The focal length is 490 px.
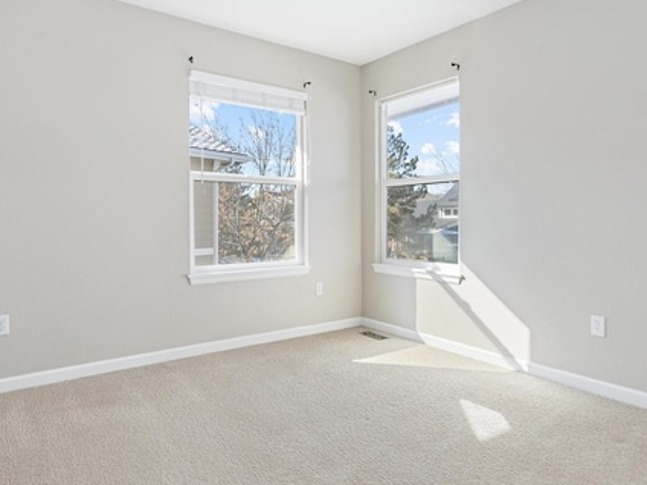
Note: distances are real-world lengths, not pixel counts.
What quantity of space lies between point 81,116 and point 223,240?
1.35 m

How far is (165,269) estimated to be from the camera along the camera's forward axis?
3.47 meters

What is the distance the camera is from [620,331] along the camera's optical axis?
2864mm

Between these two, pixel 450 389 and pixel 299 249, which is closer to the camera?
pixel 450 389

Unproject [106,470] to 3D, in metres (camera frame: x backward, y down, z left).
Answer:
(-2.03, 0.94, 0.90)

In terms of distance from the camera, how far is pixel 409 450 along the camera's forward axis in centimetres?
225

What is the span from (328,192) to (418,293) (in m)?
1.18

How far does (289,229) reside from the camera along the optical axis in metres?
4.25

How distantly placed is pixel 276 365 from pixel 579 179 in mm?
2298

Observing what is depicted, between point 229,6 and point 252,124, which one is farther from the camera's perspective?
point 252,124

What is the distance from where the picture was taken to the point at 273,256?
4176mm

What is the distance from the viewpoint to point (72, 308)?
10.1ft

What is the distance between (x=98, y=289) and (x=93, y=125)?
1074mm

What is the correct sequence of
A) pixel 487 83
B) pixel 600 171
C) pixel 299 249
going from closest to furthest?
pixel 600 171 → pixel 487 83 → pixel 299 249

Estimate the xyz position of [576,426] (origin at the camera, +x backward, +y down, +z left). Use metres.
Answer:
(-2.52, 0.91, -1.25)

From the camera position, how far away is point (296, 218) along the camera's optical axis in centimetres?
427

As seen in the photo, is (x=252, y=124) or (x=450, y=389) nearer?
(x=450, y=389)

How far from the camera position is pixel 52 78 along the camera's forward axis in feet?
9.66

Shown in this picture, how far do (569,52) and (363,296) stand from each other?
2.65 meters

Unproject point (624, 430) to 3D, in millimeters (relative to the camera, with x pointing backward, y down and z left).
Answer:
(-2474, 913, -1464)

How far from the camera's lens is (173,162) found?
3.48m

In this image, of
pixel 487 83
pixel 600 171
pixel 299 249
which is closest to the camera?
pixel 600 171

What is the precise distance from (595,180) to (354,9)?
1.92 meters
